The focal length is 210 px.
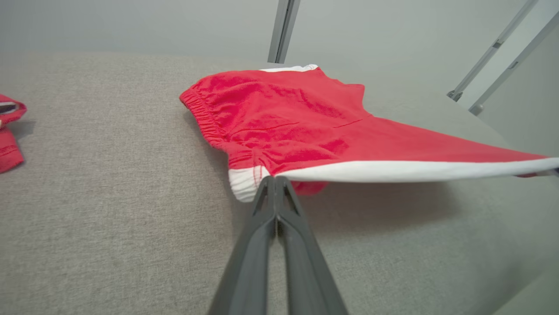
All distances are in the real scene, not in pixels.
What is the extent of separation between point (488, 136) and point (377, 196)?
0.402 metres

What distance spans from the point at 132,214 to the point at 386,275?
227 millimetres

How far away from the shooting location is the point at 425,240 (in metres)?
0.229

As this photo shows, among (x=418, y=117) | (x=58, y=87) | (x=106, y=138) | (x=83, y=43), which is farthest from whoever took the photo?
(x=83, y=43)

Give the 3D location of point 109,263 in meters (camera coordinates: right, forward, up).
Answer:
(-0.120, 0.146, -0.067)

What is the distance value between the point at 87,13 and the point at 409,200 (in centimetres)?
78.7

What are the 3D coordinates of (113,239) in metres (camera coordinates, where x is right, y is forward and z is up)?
(-0.123, 0.155, -0.053)

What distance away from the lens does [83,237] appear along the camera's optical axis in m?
0.151

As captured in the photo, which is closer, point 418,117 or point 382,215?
point 382,215

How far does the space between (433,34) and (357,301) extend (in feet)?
3.536

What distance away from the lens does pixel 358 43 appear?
0.777 m

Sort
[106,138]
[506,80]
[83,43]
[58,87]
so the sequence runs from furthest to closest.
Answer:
[506,80] > [83,43] > [58,87] > [106,138]

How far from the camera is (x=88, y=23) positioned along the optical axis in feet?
1.644

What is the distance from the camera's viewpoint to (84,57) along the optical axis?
314 millimetres

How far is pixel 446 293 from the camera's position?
19.5cm

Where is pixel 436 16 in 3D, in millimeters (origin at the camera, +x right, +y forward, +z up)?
(596, 771, 575)

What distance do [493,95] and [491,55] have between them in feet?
0.627

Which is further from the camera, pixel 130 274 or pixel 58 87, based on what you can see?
pixel 58 87

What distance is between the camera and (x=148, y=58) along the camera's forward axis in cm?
34.8

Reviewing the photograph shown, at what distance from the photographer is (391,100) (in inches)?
17.27

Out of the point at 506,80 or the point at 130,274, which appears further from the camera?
the point at 506,80

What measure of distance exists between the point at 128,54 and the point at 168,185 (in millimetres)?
303

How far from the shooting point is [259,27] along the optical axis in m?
0.636
